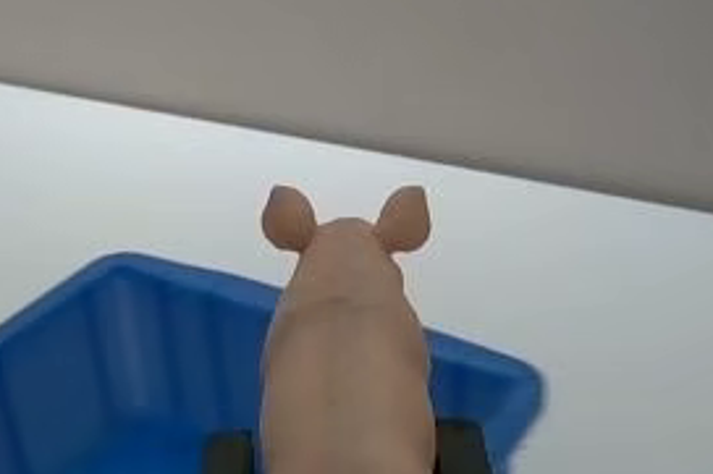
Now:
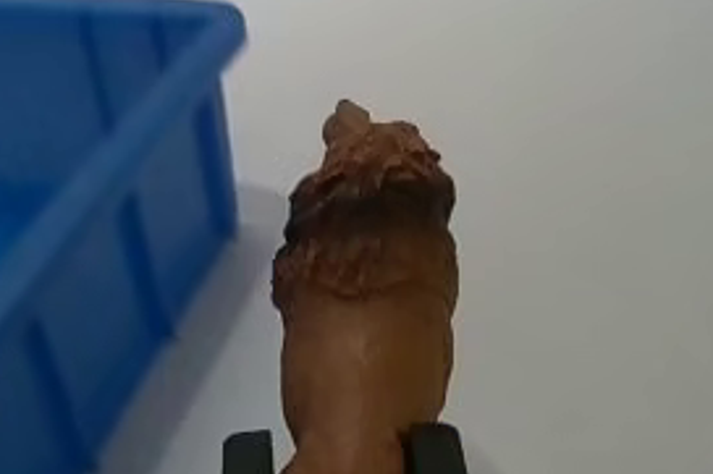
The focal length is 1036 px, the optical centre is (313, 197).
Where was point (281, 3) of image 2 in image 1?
[553, 300]
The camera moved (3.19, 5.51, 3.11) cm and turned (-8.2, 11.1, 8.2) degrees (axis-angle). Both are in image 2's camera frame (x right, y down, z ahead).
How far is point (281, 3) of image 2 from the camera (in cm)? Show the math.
Match in image 1: (553, 300)
Lens distortion: small
With the camera's turn undone = (553, 300) rotated by (8.2, -11.1, -8.2) degrees = (350, 131)
Shift in y = 131 - 3 = 128 px
Pixels from centre = 131 - 197 = -66 px
Depth = (focal length * move down - pixels from centre * move ahead) / shift = (1036 * 5.51 - (-66) * 3.11) / 128 = (5708.36 - (-205.26)) / 128 = 5913.62 / 128 = 46.2 cm
